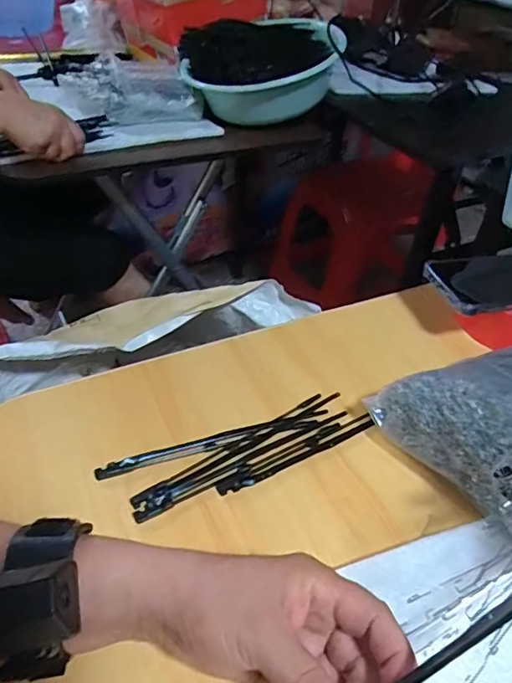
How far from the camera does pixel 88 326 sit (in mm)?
718

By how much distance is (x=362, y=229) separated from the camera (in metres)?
1.406

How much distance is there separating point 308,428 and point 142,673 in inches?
8.17

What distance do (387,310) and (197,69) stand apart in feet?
2.272

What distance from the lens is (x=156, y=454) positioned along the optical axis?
39.0 cm

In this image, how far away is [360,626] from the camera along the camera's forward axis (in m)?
0.243

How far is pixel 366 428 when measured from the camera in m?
0.432

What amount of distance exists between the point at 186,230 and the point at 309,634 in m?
0.921

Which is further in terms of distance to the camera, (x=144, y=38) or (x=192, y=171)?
(x=192, y=171)

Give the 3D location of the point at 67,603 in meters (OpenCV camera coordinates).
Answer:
(-0.084, 0.117, 0.230)

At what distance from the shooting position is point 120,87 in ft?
2.866

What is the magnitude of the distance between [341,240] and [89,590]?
126.2cm

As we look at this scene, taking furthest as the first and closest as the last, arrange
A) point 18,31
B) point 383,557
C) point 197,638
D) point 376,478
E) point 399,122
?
point 18,31, point 399,122, point 376,478, point 383,557, point 197,638

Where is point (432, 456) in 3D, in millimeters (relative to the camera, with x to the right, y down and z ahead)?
(134, 87, 389)

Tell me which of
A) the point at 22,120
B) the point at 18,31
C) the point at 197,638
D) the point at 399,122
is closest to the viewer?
the point at 197,638

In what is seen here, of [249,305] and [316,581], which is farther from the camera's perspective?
[249,305]

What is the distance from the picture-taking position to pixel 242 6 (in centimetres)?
107.9

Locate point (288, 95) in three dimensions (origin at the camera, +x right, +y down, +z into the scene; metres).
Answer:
(0.057, -0.435, 0.913)

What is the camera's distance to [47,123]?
734mm

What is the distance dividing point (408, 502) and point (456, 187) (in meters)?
0.794

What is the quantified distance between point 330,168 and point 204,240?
1.485 feet

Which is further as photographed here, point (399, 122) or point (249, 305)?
point (399, 122)

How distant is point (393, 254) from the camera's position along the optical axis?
4.752ft
